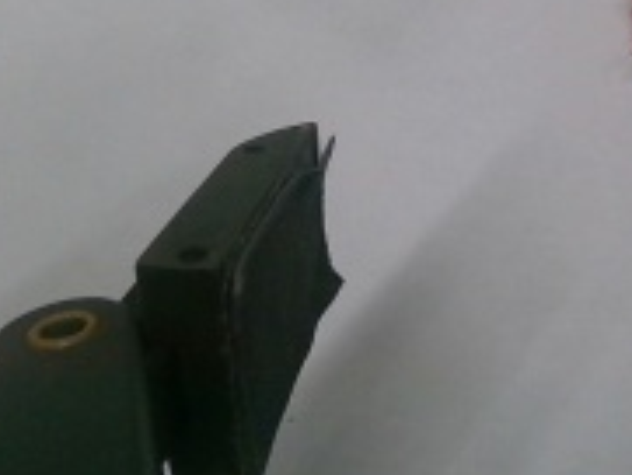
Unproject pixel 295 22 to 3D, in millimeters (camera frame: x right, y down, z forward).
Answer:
(-4, -48, 169)

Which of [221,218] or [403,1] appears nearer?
[221,218]

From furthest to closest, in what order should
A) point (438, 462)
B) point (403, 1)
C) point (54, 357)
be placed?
point (403, 1), point (438, 462), point (54, 357)

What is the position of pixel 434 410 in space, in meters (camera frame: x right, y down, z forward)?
(0.021, 0.030, 0.133)

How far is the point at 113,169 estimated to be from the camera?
15.3 cm

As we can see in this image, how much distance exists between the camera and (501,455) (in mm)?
129

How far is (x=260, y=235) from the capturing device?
0.08 meters

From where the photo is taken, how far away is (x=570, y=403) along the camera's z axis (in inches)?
5.21

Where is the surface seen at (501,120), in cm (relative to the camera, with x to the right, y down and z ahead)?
(4.0, -2.5, 15.9)

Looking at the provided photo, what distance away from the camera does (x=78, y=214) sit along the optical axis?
149 millimetres

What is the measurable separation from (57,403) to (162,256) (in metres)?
0.02

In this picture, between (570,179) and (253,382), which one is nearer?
(253,382)

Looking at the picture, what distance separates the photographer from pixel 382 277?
0.14m

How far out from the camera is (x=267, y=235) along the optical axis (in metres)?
0.08

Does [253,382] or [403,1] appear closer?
[253,382]

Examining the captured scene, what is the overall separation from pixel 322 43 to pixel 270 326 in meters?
0.10

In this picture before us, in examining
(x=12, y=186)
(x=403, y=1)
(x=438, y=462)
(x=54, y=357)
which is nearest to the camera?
(x=54, y=357)

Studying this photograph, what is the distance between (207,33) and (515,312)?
88 millimetres

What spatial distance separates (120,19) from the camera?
16.9 cm

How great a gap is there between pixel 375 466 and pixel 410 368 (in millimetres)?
17

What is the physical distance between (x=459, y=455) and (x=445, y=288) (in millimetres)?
30

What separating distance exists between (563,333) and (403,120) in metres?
0.06

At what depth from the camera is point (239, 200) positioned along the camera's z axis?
0.287ft
